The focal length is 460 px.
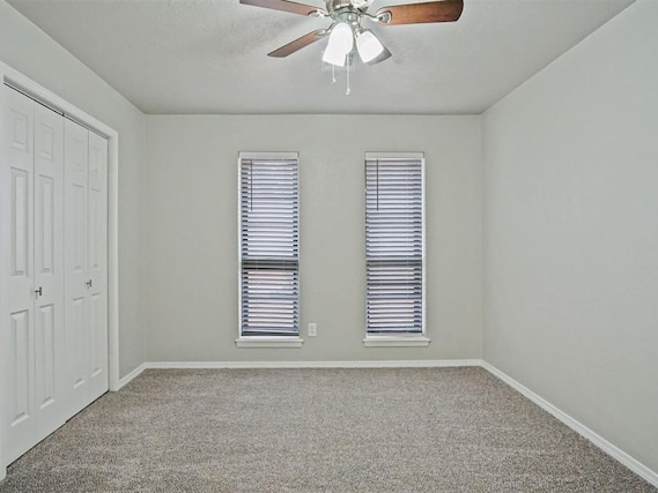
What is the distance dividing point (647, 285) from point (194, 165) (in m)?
3.93

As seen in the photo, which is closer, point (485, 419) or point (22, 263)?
point (22, 263)

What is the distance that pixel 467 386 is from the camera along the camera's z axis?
4.12 m

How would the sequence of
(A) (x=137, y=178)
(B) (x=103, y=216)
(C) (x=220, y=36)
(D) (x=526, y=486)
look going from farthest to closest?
(A) (x=137, y=178) → (B) (x=103, y=216) → (C) (x=220, y=36) → (D) (x=526, y=486)

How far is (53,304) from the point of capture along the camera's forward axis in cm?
303

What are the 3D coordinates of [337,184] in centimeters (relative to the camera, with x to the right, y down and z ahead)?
(8, -65, 477)

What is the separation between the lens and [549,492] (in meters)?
2.37

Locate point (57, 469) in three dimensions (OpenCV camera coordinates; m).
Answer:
(-1.54, 1.26, 2.53)

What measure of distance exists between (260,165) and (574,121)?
2.84 meters

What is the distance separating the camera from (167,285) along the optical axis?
4691 mm

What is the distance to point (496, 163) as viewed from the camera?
447 cm

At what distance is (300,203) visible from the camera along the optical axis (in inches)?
187

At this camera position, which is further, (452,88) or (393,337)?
(393,337)

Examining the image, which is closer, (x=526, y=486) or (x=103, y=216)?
(x=526, y=486)

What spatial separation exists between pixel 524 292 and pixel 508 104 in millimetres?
1692

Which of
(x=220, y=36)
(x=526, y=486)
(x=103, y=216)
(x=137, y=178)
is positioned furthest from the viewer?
(x=137, y=178)

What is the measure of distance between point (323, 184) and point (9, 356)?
3104 mm

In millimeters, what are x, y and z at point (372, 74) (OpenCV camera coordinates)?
(344, -1359, 3627)

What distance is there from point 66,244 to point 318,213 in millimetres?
2376

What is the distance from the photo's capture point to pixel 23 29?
2655 mm

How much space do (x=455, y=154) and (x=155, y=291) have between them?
343cm

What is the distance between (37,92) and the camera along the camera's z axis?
277cm

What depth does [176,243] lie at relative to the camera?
469cm
